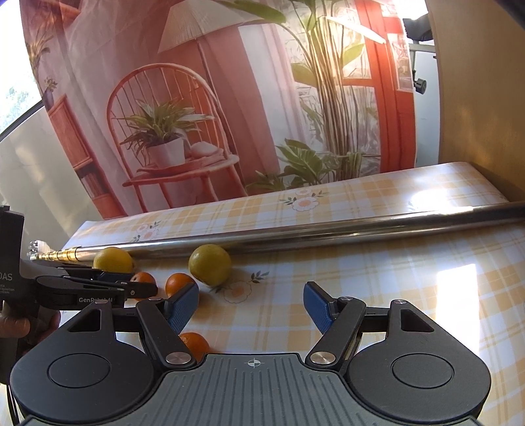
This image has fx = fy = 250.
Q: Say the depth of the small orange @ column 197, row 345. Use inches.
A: 7.4 in
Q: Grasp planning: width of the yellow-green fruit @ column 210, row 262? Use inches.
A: 1.8 in
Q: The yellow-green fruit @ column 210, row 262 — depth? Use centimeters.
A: 24.8 cm
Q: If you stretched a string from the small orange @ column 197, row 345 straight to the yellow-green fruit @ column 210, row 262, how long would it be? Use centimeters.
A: 8.8 cm
